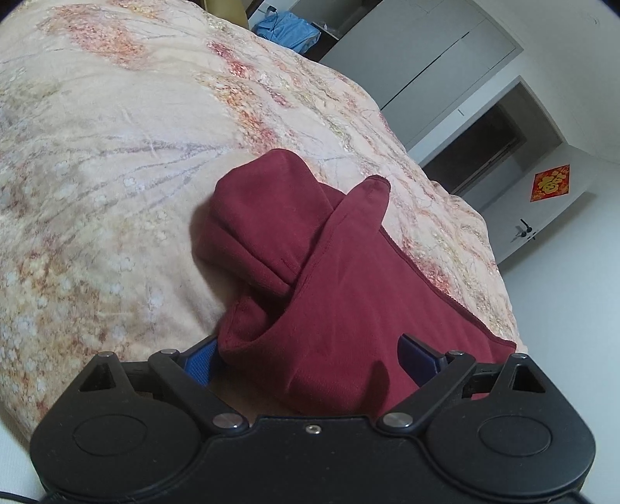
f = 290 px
Give me the range from the camera to the floral bedspread at pixel column 97, row 175. Tell me briefly.
=> Estimated at 12.7 centimeters.
What's the range from the camera to the point at column 391, row 54? Answer in a sentence.
=> The point at column 391, row 54 sits about 222.8 centimeters away.
What is the Euclidean distance between the floral bedspread at pixel column 97, row 175 and the point at column 396, row 89? Answer in a sentence.
=> It's about 296.6 centimeters.
Quick one: depth of the point at column 183, row 46? Tell me briefly.
=> Roughly 33.1 centimeters.
Looking at this photo, is the point at column 195, row 306 farther from the camera than the point at column 396, row 89?
=> No
Length of the straight line joining the point at column 183, row 46 and the point at column 494, row 57? Answer in a sentence.
=> It's about 307.0 centimeters.
In this picture, how far from the camera is the point at column 237, row 66? Tell me briefly.
=> About 42.6 centimeters.
If you measured straight from the point at column 391, row 54 to the point at column 195, row 306 with a ruler, what would you get? Tell me briefly.
=> Straight line: 308.2 centimeters.
